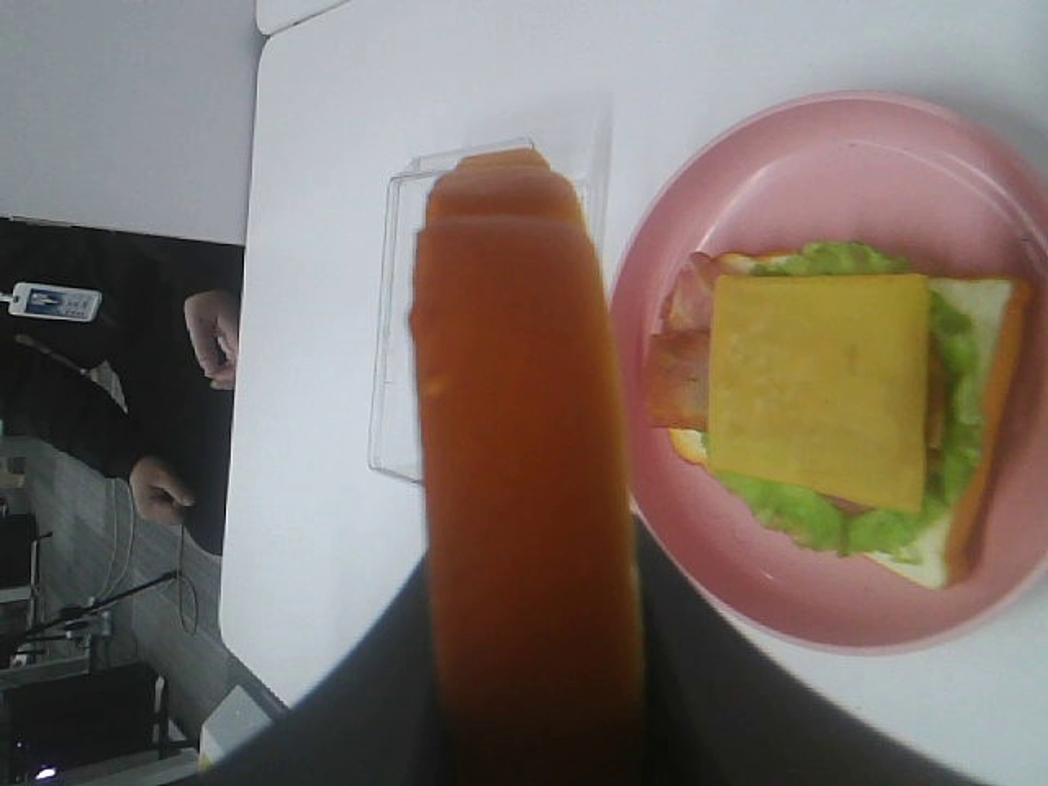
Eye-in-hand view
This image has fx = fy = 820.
true width of the sandwich seen at 835,380: 5 inches.
camera depth of the sandwich seen at 835,380: 12 inches.
3D distance between the plate seen at 886,171 and the sandwich seen at 835,380: 3 inches.
